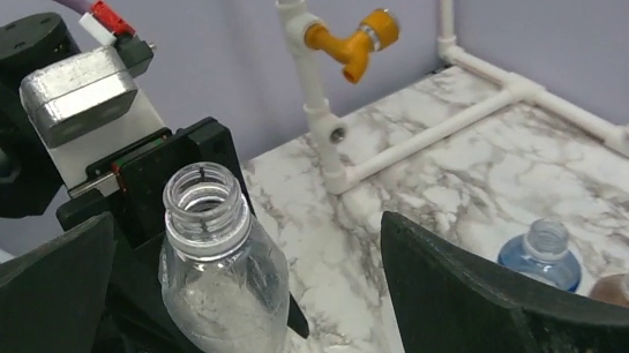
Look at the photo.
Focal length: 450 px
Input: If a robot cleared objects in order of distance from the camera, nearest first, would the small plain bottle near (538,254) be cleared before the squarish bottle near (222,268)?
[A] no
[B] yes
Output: [A] no
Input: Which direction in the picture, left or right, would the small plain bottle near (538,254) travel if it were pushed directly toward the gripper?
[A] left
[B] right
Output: [A] left
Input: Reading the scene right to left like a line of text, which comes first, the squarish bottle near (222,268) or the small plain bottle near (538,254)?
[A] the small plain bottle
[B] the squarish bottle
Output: [A] the small plain bottle
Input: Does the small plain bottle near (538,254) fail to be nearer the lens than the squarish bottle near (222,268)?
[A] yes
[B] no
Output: [A] yes
